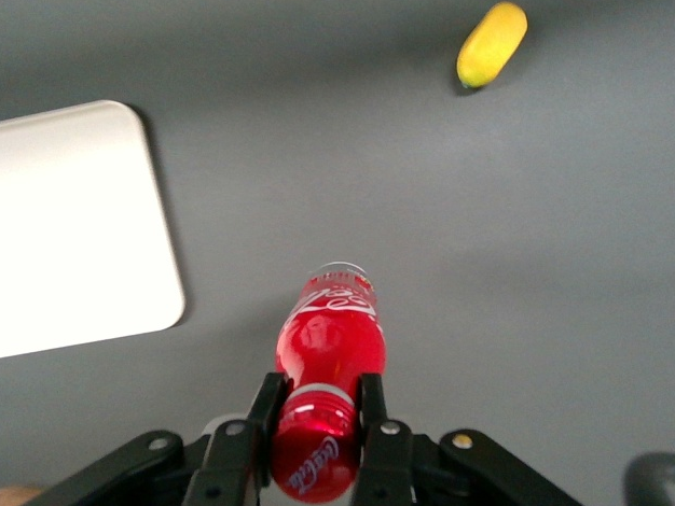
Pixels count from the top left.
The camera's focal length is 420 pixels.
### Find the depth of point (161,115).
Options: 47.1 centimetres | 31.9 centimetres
47.1 centimetres

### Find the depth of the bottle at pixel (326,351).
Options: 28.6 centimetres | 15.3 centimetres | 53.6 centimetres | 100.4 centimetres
15.3 centimetres

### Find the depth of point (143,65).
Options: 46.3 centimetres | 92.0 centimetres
46.3 centimetres

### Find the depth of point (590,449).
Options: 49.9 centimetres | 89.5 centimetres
49.9 centimetres

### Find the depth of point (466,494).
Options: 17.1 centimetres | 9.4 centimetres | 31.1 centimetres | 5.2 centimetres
9.4 centimetres

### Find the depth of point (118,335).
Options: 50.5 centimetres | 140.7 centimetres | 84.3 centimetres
50.5 centimetres

